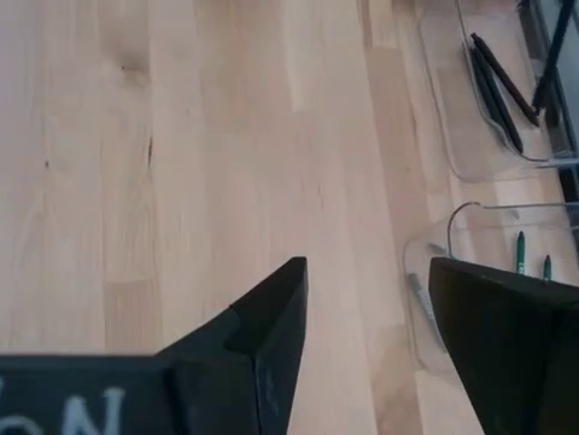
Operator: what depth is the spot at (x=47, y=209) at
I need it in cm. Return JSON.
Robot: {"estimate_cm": 36.7}
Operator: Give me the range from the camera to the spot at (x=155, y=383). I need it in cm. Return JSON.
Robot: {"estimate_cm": 3.6}
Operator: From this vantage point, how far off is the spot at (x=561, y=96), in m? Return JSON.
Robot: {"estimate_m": 0.478}
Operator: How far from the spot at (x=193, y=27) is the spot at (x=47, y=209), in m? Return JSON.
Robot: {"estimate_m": 0.235}
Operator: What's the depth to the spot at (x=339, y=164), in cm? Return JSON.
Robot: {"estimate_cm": 42.3}
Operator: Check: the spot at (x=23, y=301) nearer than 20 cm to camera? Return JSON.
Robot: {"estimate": false}
